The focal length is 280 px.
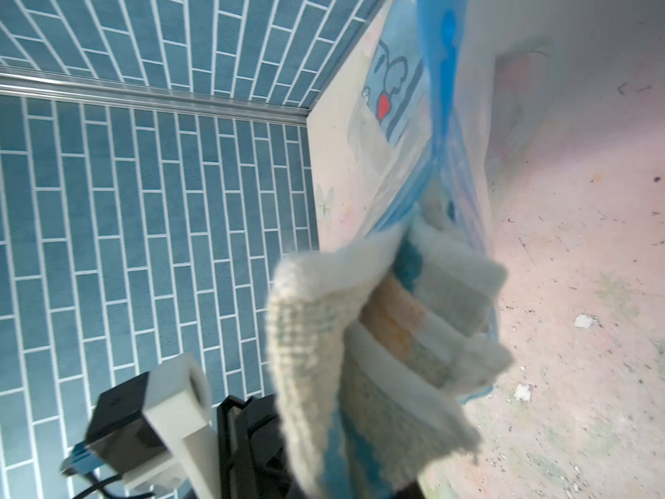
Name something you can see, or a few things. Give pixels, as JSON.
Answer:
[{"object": "folded towel", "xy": [334, 346]}]

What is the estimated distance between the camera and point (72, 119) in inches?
23.19

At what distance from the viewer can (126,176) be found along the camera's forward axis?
24.32 inches

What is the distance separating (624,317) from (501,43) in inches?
9.67

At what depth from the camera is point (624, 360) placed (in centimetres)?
19.1

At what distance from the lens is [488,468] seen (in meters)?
0.30

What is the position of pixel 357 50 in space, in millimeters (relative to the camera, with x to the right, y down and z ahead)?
(44, -319, 490)

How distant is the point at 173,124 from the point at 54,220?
0.934 feet

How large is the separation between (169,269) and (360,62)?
0.55m

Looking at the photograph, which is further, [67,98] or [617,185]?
[67,98]

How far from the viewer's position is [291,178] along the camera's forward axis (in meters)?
0.76

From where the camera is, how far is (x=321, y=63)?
58.6 cm

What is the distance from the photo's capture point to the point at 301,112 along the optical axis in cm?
75.6

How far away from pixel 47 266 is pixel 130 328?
0.17 m

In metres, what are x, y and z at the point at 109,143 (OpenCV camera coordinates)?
(-0.457, -0.202, 0.610)

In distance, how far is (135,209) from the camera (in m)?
0.62

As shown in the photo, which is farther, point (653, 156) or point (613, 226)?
point (613, 226)
